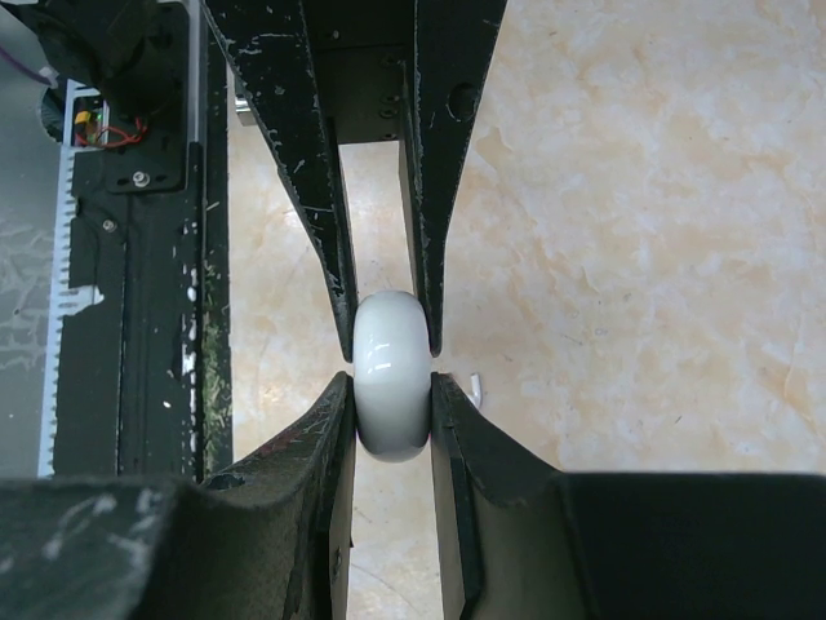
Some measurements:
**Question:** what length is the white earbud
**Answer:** Approximately 46mm

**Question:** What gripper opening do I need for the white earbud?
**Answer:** Approximately 20mm

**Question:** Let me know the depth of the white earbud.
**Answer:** Approximately 129mm

